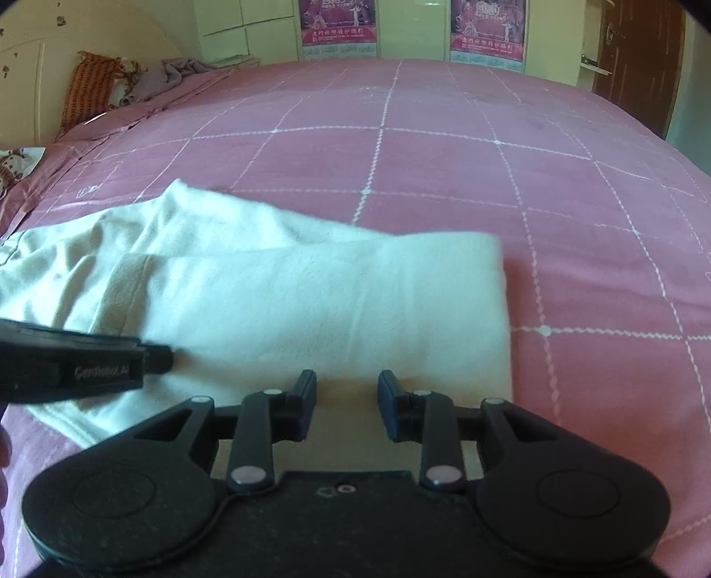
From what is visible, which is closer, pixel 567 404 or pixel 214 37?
pixel 567 404

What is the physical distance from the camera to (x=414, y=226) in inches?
10.77

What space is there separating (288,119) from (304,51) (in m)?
1.405

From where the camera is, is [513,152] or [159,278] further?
[513,152]

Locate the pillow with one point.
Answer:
(87, 87)

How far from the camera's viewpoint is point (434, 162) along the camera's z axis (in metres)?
0.342

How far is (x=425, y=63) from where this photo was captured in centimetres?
87.3

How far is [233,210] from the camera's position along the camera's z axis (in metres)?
0.280

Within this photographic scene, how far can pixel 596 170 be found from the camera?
13.21 inches

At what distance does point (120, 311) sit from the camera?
0.701 feet

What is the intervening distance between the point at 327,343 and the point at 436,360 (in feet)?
0.207

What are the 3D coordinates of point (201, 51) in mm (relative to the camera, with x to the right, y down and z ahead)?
(-864, -1475, 1381)

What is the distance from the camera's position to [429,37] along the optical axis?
1234mm

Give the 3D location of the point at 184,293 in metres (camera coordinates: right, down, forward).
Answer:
(-0.124, -0.008, 0.228)

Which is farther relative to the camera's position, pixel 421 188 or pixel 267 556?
pixel 421 188

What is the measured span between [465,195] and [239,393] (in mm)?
265

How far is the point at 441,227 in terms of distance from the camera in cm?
27.1

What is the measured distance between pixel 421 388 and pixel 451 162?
279 mm
